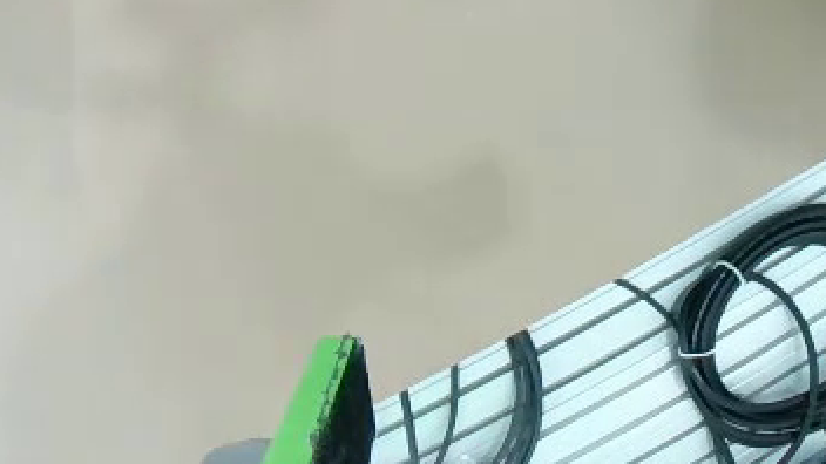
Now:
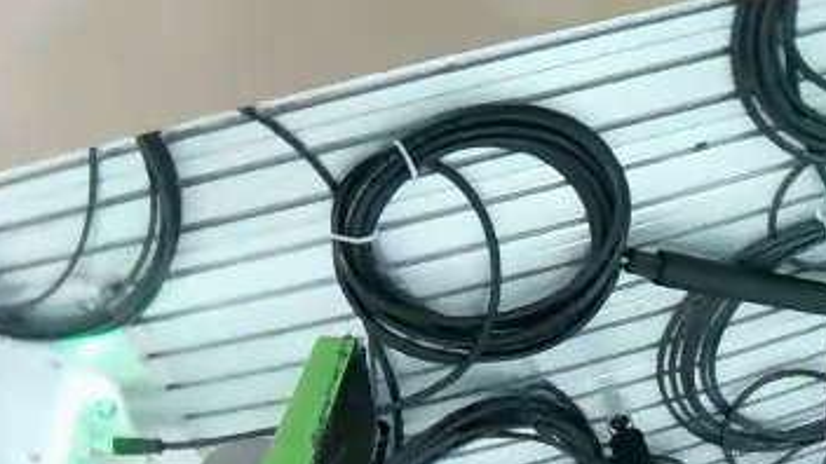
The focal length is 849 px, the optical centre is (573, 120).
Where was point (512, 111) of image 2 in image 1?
[800, 212]
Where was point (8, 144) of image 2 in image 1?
[488, 327]
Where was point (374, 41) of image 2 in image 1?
[785, 161]
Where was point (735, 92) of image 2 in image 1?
out of view
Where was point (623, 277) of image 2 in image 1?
out of view
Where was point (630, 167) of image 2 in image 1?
out of view
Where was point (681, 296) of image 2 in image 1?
out of view
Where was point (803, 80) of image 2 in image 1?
out of view
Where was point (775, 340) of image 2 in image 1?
out of view
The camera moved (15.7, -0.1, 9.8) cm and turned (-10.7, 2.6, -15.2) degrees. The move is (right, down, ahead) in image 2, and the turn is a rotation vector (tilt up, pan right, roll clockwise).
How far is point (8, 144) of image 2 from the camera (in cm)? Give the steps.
Same point in image 1: (488, 327)
Lens distortion: too large to triangulate
Depth by eye ≈ 28.8 cm
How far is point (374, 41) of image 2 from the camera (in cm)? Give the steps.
Same point in image 1: (785, 161)
Lens distortion: small
Corrected for the turn = (785, 161) rotated by (10.7, -2.6, 15.2) degrees = (748, 53)
Disparity in x = 748 − 374 = 374 px
Pixels from centre = 748 − 573 = 175 px
Depth = (focal length × move right − pixels from centre × move ahead) / disparity = (849 × 15.7 − 175 × 9.8) / 374 = (13329.3 − 1715) / 374 = 11614.3 / 374 = 31.1 cm
